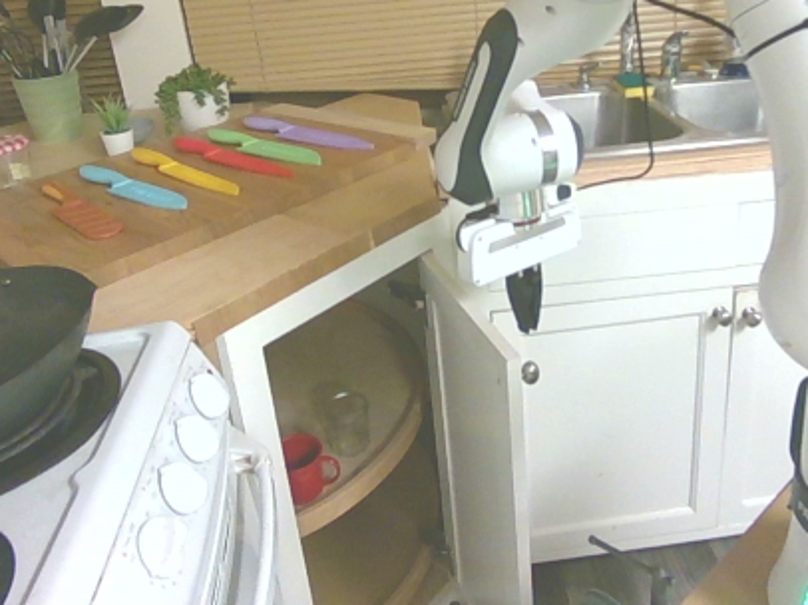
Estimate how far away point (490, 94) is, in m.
0.816
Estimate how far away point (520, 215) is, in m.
1.024
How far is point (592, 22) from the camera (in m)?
0.752
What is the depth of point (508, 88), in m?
0.813
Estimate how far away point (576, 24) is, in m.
0.754
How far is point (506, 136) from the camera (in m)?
0.905
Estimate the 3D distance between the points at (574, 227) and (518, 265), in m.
0.108
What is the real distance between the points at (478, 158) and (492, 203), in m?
0.166
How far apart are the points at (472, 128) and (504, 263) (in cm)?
25.5
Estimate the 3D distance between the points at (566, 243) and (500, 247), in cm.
11.8
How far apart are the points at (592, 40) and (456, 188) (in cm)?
23.5
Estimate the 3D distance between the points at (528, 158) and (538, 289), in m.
0.259
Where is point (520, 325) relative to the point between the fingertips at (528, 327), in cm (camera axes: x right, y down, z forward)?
-1.2, -0.3, -0.3
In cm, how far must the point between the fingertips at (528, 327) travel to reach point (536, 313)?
2.6
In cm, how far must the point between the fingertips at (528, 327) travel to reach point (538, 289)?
5.8
